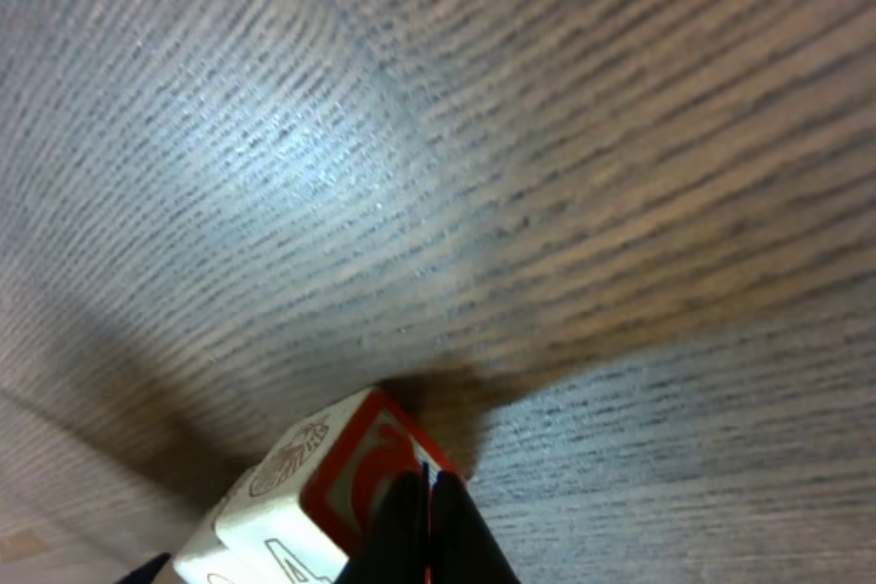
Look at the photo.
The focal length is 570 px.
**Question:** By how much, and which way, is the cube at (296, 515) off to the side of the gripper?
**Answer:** Left by 0.8 inches.

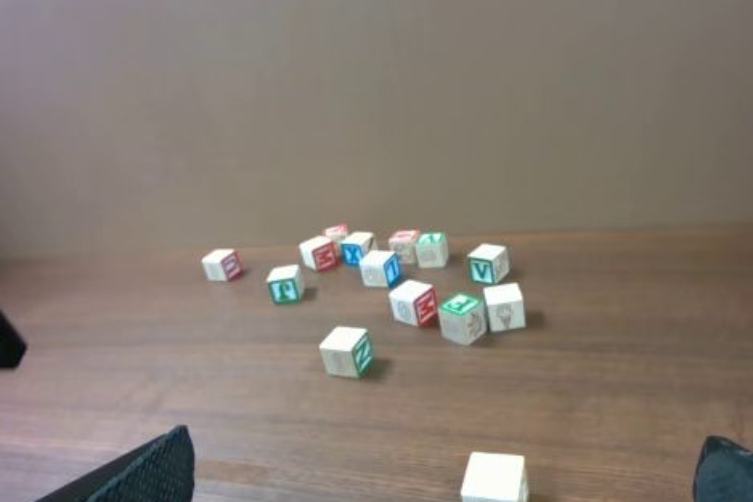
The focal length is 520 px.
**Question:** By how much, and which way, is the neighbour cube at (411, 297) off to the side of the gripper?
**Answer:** Left by 1.3 inches.

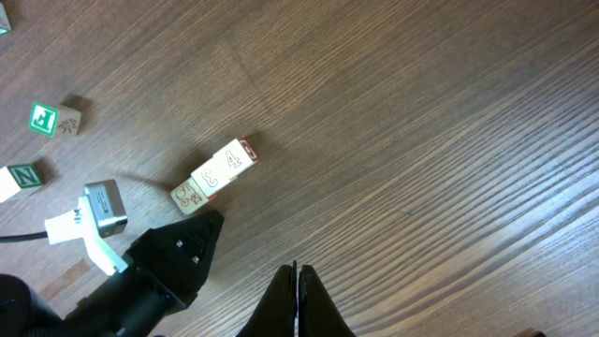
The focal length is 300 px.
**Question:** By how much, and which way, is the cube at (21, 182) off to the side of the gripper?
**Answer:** Left by 11.9 inches.

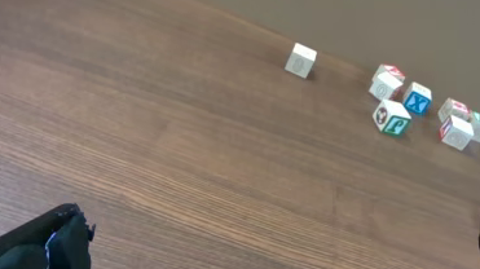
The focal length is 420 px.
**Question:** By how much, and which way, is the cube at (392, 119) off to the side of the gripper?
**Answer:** Right by 4.6 inches.

